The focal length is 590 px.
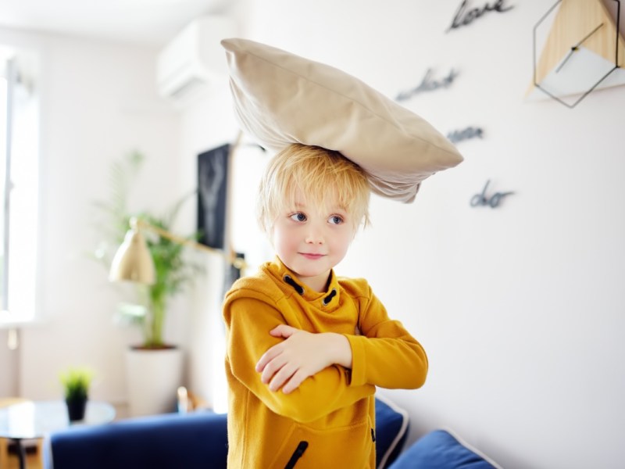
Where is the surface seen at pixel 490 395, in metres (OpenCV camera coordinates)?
(0.49, 0.44, 1.61)

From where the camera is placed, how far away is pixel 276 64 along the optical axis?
87cm

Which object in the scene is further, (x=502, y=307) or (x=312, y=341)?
(x=502, y=307)

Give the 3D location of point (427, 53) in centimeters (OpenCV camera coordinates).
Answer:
(36, -57, 184)

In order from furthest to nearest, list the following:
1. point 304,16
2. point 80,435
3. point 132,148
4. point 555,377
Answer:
point 132,148 → point 304,16 → point 80,435 → point 555,377

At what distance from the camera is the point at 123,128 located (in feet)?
13.4

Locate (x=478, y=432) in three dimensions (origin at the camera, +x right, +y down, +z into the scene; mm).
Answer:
(468, 558, 1658)

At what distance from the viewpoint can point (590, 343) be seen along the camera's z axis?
1.33 m

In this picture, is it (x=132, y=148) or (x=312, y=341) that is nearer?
(x=312, y=341)

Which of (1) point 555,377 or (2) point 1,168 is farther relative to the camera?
(2) point 1,168

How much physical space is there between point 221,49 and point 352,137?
2614 millimetres

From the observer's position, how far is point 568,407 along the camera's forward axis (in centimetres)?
138

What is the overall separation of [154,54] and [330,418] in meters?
3.79

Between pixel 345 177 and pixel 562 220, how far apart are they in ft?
2.27

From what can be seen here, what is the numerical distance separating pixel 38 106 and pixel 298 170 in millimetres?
3489

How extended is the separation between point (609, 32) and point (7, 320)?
378 centimetres

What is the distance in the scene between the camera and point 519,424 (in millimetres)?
1514

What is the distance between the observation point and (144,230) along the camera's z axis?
12.3 ft

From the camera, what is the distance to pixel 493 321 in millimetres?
1590

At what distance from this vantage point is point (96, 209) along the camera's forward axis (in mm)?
4004

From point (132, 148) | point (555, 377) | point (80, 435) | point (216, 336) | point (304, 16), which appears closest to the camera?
point (555, 377)

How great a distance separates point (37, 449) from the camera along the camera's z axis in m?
3.60

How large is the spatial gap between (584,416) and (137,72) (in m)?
3.69
